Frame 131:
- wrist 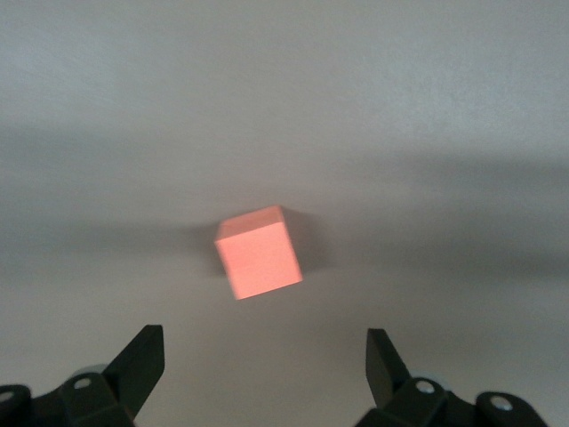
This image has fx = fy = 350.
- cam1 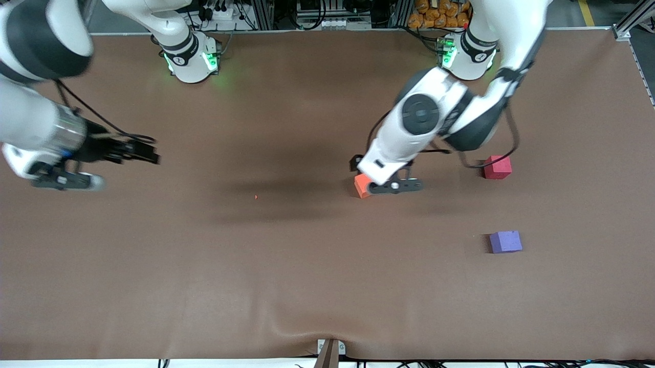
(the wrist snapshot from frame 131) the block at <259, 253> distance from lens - 29.8 centimeters
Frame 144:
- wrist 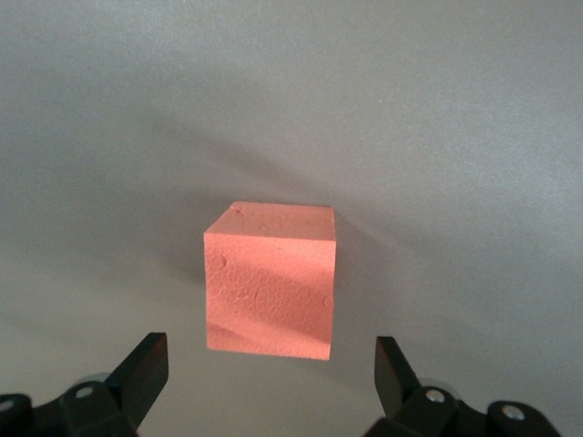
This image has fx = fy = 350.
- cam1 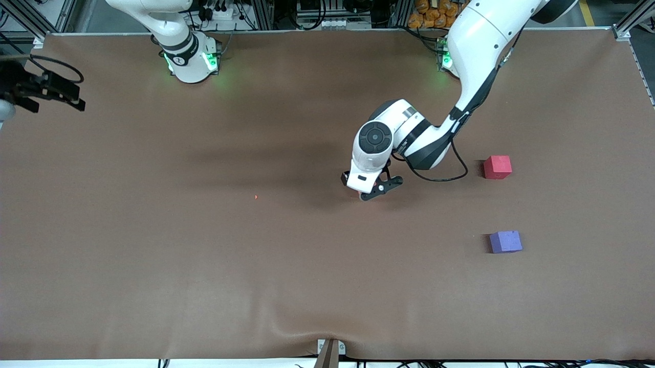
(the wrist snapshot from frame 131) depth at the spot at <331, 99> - 32.5 centimeters
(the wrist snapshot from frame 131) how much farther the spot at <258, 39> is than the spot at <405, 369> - 18.9 centimeters
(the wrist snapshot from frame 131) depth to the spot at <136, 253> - 35.2 centimeters
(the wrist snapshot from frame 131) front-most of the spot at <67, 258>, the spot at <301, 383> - the spot at <67, 258>
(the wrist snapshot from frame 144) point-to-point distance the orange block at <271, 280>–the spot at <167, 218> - 9.7 centimeters
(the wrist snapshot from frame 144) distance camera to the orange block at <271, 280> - 15.4 centimeters
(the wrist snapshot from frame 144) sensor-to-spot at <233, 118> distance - 19.8 centimeters
